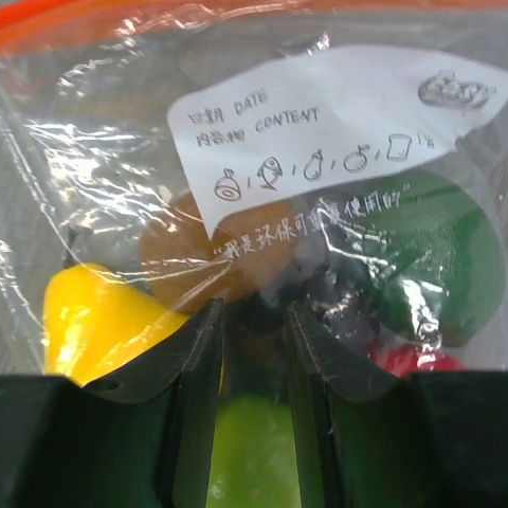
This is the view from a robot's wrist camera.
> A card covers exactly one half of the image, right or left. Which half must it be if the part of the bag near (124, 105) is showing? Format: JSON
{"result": "right"}
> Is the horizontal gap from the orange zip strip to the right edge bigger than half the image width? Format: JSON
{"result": "yes"}
